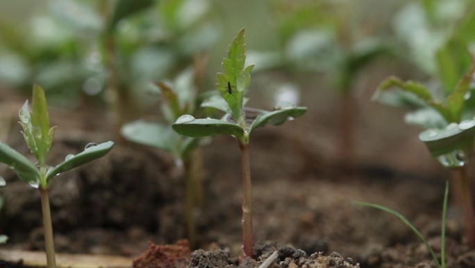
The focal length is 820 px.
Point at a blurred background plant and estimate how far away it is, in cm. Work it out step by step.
Pixel: (175, 143)
Edge pixels: (164, 81), (194, 247)
Size in pixels = √((194 − 164)² + (247 − 81)²) = 169 px
Actual size ≈ 5.2 cm
Depth = focal length × actual size ÷ size in pixels = 820 × 5.2 ÷ 169 = 25.2 cm
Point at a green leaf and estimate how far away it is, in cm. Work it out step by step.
Pixel: (235, 77)
Edge pixels: (237, 122), (239, 30)
Size in pixels = √((239 − 237)² + (122 − 30)²) = 92 px
Actual size ≈ 2.3 cm
Depth = focal length × actual size ÷ size in pixels = 820 × 2.3 ÷ 92 = 20.5 cm
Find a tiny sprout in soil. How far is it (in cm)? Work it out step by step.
Pixel: (237, 122)
Edge pixels: (237, 35), (247, 256)
Size in pixels = √((247 − 237)² + (256 − 35)²) = 221 px
Actual size ≈ 5.7 cm
Depth = focal length × actual size ÷ size in pixels = 820 × 5.7 ÷ 221 = 21.1 cm
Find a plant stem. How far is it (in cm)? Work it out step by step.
Pixel: (247, 201)
Edge pixels: (244, 144), (248, 255)
Size in pixels = √((248 − 244)² + (255 − 144)²) = 111 px
Actual size ≈ 2.9 cm
Depth = focal length × actual size ÷ size in pixels = 820 × 2.9 ÷ 111 = 21.4 cm
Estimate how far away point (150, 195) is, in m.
0.28
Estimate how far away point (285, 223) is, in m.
0.28
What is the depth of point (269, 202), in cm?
29.5
